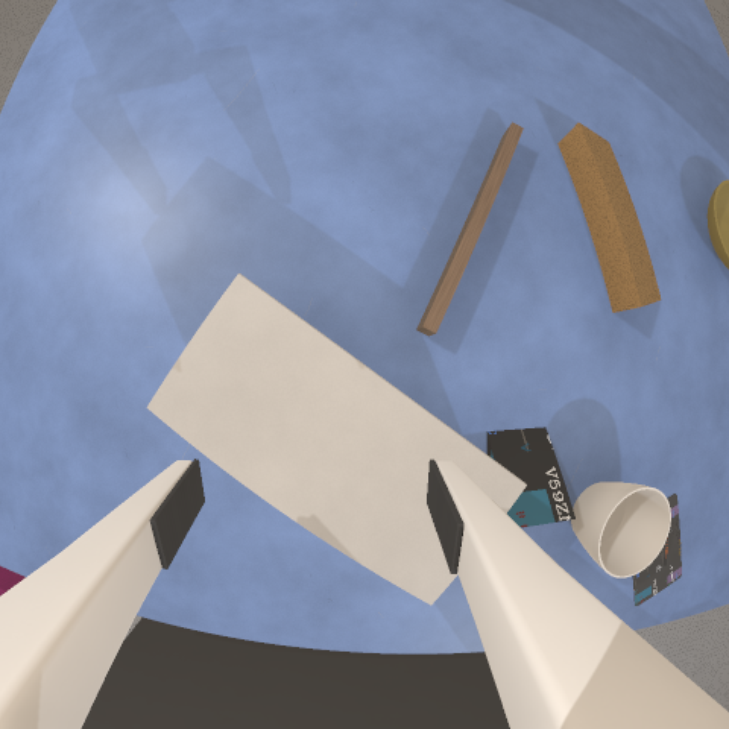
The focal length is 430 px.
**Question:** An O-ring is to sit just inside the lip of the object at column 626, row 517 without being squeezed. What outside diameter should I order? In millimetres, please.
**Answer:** about 58 mm

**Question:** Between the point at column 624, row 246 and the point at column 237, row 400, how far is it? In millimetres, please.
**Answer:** about 244 mm

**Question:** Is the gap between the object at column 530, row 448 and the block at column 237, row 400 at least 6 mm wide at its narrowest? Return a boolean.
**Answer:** true

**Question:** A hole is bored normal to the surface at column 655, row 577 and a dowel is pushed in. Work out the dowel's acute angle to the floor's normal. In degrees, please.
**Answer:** about 0°

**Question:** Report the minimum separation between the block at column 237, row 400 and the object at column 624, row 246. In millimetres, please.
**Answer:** about 141 mm

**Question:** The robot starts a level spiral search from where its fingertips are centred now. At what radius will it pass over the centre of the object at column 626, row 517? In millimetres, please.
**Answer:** about 200 mm

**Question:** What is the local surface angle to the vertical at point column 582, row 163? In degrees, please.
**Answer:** about 0°

